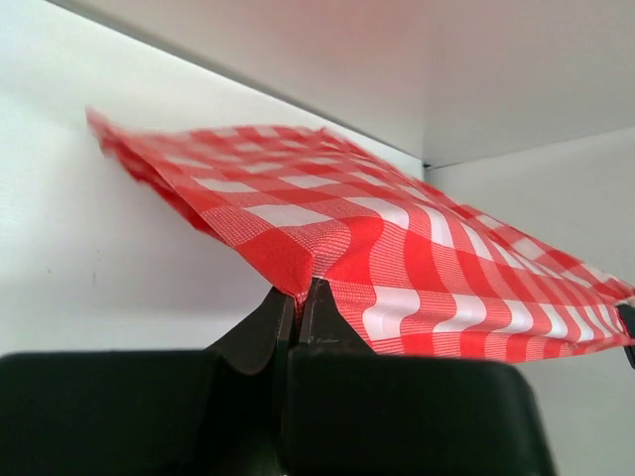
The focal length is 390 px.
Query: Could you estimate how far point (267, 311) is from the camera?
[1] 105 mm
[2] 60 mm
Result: 1
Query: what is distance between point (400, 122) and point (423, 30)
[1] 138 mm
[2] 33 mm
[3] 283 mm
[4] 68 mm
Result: 3
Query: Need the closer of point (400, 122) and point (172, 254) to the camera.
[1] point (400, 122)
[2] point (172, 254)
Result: 2
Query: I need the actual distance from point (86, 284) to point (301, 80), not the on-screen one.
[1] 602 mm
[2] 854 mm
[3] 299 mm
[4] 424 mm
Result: 4
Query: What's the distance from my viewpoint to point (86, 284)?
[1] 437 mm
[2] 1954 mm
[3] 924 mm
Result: 1
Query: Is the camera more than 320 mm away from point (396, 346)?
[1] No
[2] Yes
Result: 1
